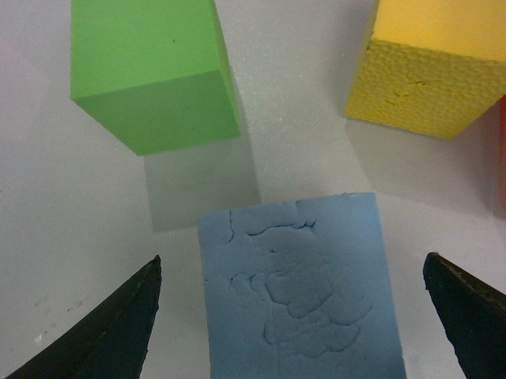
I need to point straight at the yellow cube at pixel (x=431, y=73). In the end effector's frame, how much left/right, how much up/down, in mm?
It's 66 mm right and 48 mm up.
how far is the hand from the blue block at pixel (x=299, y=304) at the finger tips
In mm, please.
About 14 mm straight-line.
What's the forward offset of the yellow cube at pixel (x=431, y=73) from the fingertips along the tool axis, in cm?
6.2 cm in the pointing direction.
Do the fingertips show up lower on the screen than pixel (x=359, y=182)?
Yes.
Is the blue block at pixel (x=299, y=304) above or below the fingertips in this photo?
The blue block at pixel (x=299, y=304) appears below the fingertips in the photo.
